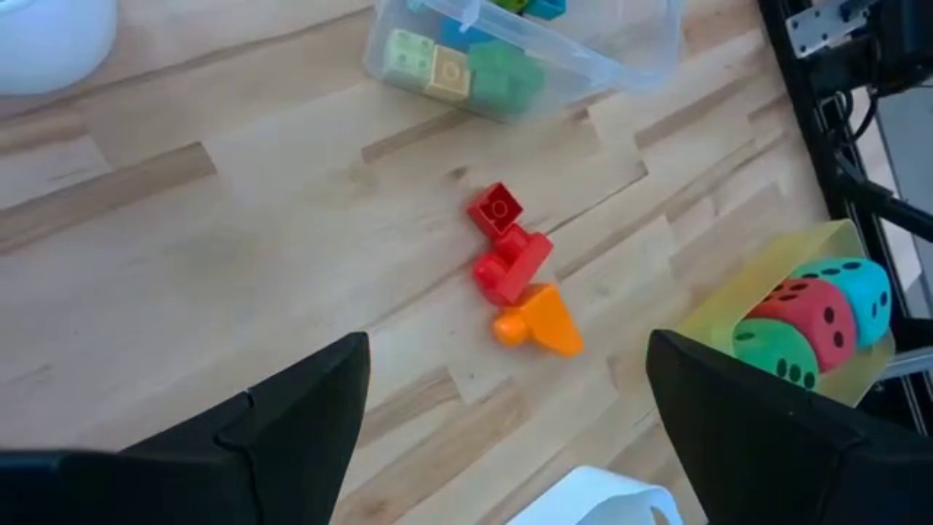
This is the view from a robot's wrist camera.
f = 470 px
**Question:** Suppose someone at the camera is told the lime green block seen at <768, 343> is rightward of the orange block seen at <535, 321>. Were they told the truth?
**Answer:** Yes.

**Question:** If the lime green block seen at <768, 343> were pushed straight toward the orange block seen at <535, 321>, which way would it move from the camera's view, right or left?
**Answer:** Left.

